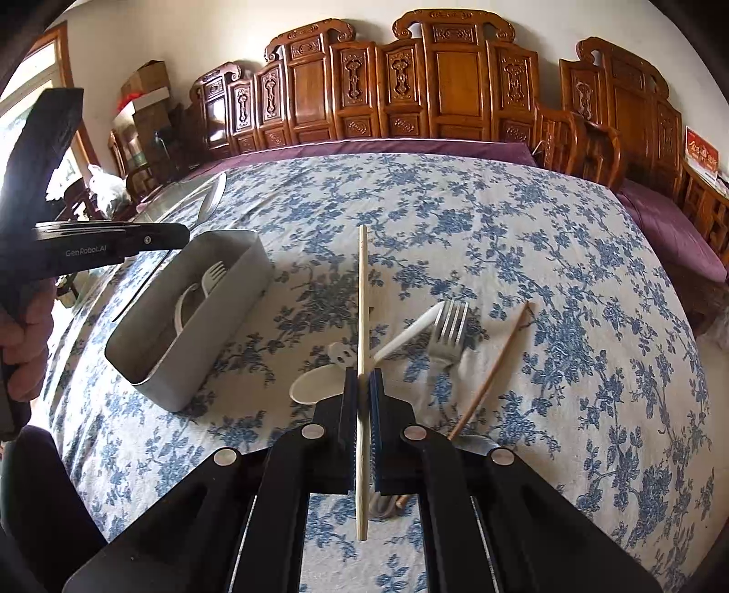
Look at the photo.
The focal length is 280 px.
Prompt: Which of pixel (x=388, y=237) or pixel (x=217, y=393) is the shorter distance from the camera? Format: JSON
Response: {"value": "pixel (x=217, y=393)"}

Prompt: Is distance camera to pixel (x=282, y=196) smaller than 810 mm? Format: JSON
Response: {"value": true}

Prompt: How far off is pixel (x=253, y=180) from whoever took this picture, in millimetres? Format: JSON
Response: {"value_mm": 593}

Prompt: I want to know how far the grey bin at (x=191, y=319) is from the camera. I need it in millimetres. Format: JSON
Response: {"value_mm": 206}

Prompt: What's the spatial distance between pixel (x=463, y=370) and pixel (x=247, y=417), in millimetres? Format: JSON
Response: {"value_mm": 175}

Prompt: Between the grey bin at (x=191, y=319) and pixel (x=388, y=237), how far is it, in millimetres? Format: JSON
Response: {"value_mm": 238}

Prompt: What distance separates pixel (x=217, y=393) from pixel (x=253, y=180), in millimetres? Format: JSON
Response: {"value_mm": 554}

